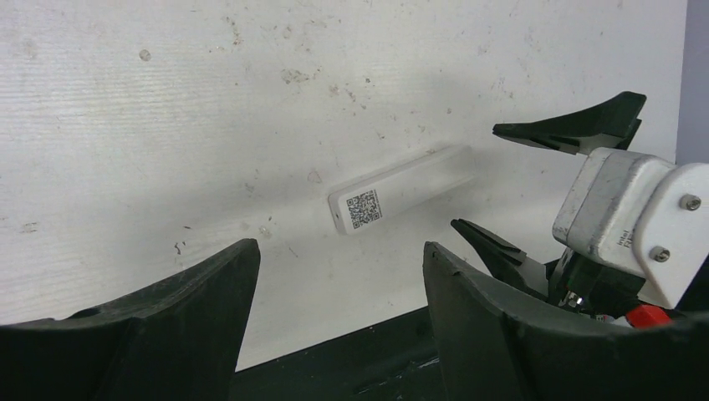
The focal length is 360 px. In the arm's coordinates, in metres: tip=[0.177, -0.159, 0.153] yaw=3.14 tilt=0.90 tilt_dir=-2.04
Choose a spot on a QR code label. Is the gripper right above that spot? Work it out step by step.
QR code label: at (363, 205)
Going straight down, the gripper lands at: (254, 207)
Error right in the picture ≈ 0.083 m
Error up in the picture ≈ 0.000 m
Picture right, in the arm's axes = (cos(yaw), sin(yaw)) = (cos(3.14), sin(3.14)) = (-1.000, 0.002)
Picture up, in the arm's axes = (-sin(yaw), cos(yaw)) = (-0.002, -1.000)
Move = error right × picture right + error up × picture up = 0.083 × (-1.000, 0.002) + 0.000 × (-0.002, -1.000) = (-0.083, 0.000) m
New position = tip + move = (0.177, -0.159) + (-0.083, 0.000) = (0.094, -0.159) m
Length of the move = √((-0.083)² + 0.000²) = 0.083 m
Lined up (within 0.02 m)? 0.083 ≥ 0.02, so no
